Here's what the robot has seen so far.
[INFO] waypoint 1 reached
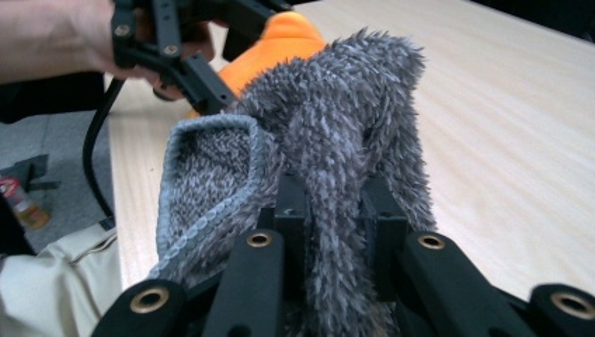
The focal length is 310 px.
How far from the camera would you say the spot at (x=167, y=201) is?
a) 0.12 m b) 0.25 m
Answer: a) 0.12 m
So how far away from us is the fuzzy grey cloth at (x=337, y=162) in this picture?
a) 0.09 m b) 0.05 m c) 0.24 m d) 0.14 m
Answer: a) 0.09 m
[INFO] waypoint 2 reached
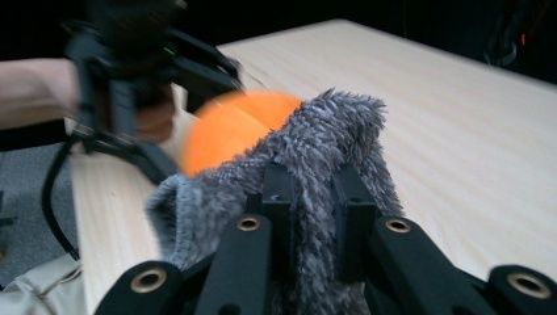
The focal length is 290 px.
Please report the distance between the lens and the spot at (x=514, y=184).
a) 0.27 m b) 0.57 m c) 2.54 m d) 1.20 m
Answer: a) 0.27 m
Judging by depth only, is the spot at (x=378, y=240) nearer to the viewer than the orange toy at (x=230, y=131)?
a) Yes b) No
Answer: a) Yes
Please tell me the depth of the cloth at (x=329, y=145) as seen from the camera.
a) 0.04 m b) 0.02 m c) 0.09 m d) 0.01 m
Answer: c) 0.09 m
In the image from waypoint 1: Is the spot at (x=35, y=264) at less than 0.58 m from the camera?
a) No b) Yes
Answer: b) Yes
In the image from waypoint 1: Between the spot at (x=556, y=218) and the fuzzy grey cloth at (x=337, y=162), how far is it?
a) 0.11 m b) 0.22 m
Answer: b) 0.22 m
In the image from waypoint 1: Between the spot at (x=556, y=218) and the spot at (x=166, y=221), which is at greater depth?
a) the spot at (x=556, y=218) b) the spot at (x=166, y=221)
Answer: a) the spot at (x=556, y=218)
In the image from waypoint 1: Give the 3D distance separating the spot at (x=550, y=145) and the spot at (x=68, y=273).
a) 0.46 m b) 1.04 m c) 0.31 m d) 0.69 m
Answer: a) 0.46 m
